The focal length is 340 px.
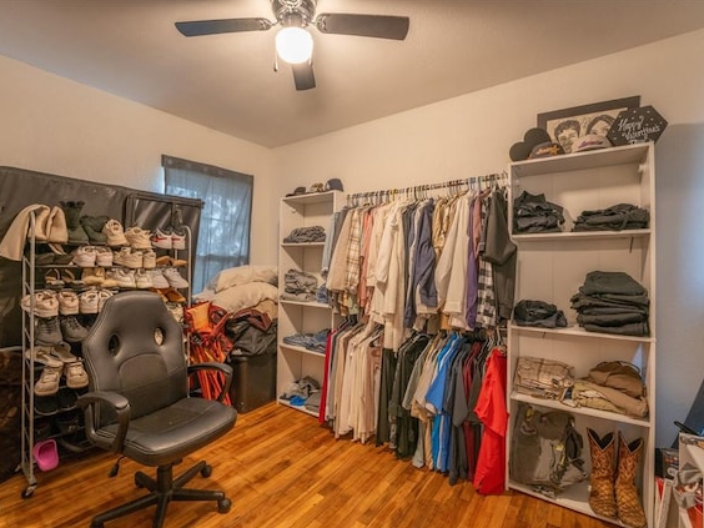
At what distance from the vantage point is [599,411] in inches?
68.8

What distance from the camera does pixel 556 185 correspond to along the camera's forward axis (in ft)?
6.98

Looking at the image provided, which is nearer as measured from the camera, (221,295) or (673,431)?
(673,431)

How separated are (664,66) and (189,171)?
133 inches

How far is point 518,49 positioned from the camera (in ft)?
6.47

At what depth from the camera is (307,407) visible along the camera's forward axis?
9.40ft

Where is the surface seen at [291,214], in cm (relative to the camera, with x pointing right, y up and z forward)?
(-57, 47, 317)

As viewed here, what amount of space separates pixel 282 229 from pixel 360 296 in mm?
1108

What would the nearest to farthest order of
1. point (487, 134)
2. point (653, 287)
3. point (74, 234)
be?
point (653, 287), point (74, 234), point (487, 134)

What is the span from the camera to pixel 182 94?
252 cm

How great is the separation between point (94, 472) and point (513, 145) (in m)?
3.26

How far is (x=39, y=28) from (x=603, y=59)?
3.21m

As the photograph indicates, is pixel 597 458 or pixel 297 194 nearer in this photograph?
pixel 597 458

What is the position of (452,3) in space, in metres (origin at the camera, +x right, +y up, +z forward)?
(0.48, 1.25, 1.62)

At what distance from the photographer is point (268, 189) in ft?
12.3

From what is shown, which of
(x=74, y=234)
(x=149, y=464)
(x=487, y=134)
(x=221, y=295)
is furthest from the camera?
(x=221, y=295)

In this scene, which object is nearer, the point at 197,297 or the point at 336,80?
the point at 336,80

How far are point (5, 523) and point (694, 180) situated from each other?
385 centimetres

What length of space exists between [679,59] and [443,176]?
1.36 m

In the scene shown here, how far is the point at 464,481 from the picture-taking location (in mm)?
2022

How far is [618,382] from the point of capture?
1821 millimetres

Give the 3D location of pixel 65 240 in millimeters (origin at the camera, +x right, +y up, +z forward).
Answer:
(-1656, 137, 1920)

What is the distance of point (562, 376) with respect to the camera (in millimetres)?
1964
